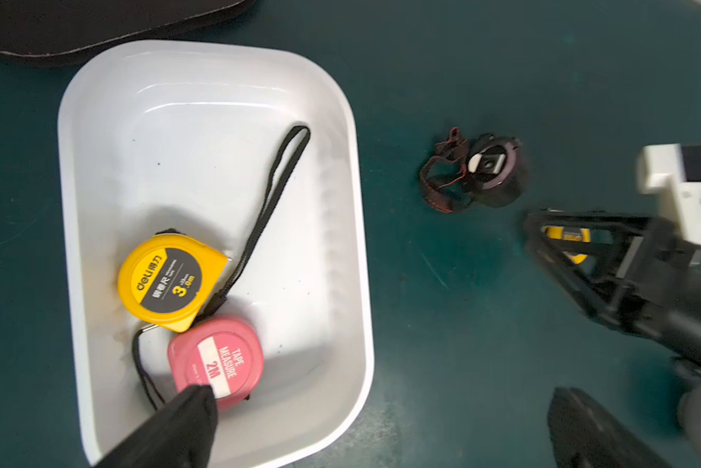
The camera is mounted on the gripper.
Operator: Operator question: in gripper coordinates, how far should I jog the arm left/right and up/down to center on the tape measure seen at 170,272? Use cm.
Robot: Left by 14 centimeters and down by 5 centimeters.
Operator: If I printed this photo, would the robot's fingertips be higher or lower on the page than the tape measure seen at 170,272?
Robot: Lower.
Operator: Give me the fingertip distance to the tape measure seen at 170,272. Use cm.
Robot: ~19 centimeters.
